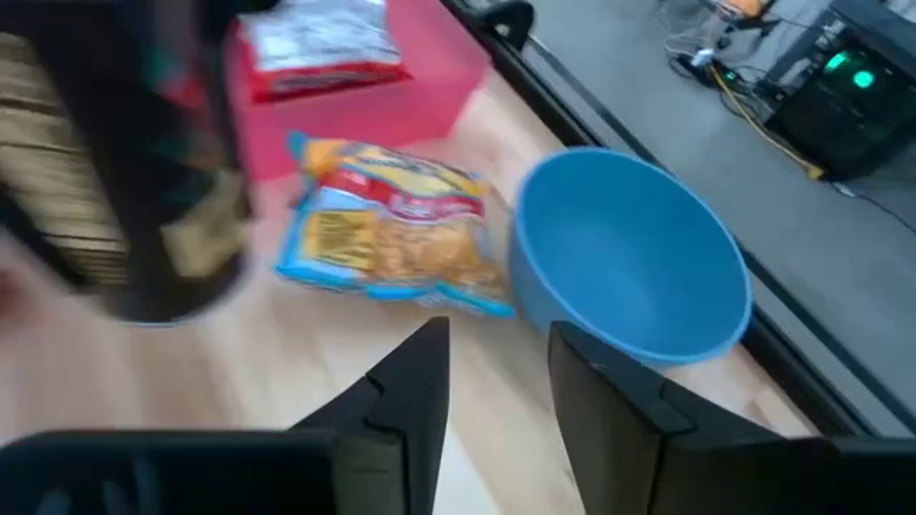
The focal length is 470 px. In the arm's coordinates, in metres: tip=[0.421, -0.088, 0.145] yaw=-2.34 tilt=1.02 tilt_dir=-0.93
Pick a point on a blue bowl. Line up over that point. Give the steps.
Blue bowl: pixel (627, 269)
Going straight down, the gripper lands at: (401, 481)
Error right in the picture ≈ 0.150 m
Error up in the picture ≈ 0.145 m
Picture right, in the arm's axes = (cos(yaw), sin(yaw)) = (cos(-2.34), sin(-2.34)) = (-0.696, -0.718)
Picture up, in the arm's axes = (-sin(yaw), cos(yaw)) = (0.718, -0.696)
Move = error right × picture right + error up × picture up = 0.150 × (-0.696, -0.718) + 0.145 × (0.718, -0.696) = (0.000, -0.209) m
Target = tip + move = (0.421, -0.088) + (0.000, -0.209) = (0.421, -0.297) m
Length of the move = √(0.000² + (-0.209)²) = 0.209 m
Lined up before the move (within 0.02 m)? 0.209 ≥ 0.02, so no
